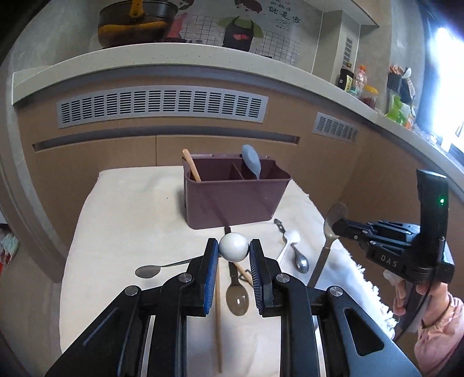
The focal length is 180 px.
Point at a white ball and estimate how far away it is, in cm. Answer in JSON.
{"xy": [234, 247], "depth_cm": 11.2}
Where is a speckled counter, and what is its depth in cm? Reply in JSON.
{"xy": [203, 62], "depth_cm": 31.5}
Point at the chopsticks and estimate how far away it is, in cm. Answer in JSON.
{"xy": [218, 319], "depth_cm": 19.4}
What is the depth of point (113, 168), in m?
0.419
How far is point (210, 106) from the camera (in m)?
0.409
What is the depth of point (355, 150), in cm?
65.7
